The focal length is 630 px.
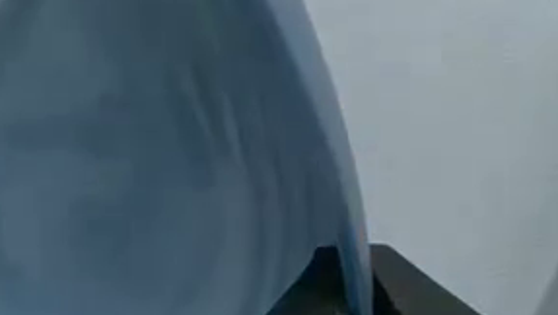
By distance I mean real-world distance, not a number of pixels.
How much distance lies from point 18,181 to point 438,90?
10.2cm

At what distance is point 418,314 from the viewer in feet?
0.254

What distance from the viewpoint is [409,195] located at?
6.25 inches

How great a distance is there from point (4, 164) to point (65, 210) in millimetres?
19

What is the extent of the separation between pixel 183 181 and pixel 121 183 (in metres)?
0.016

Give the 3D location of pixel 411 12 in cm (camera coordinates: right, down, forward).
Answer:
(3.3, -3.6, 15.5)

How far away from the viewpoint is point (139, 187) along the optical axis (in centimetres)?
13.5

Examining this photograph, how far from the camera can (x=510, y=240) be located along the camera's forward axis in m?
0.147

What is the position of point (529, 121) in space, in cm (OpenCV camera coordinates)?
(5.7, -0.8, 14.3)

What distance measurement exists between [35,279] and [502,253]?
11.2 centimetres

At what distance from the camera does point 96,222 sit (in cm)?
14.2

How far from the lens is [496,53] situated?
145mm

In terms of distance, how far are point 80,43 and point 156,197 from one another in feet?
0.116

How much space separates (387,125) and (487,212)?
3.3 cm

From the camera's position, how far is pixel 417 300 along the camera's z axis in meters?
0.082

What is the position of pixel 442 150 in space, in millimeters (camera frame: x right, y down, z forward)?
(40, -2, 154)

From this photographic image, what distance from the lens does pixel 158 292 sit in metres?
0.139

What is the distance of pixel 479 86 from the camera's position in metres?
0.148
